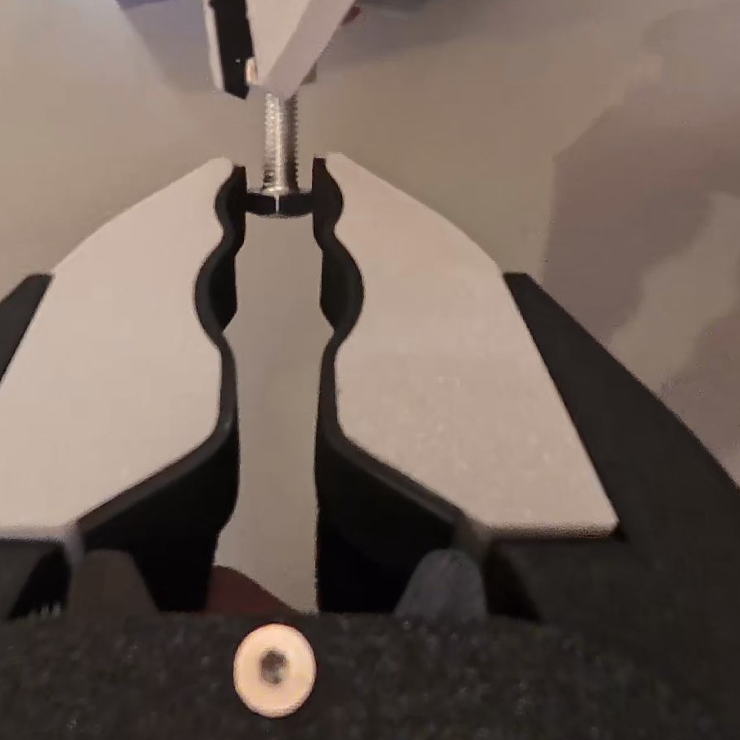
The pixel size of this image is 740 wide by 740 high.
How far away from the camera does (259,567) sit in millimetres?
217

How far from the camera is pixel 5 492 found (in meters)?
0.066

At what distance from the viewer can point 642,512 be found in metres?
0.073

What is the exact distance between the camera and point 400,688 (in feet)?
0.183

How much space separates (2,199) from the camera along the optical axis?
34.2 centimetres

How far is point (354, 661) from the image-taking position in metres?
0.056

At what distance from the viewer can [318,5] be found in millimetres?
99

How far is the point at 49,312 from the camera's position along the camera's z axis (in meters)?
0.083
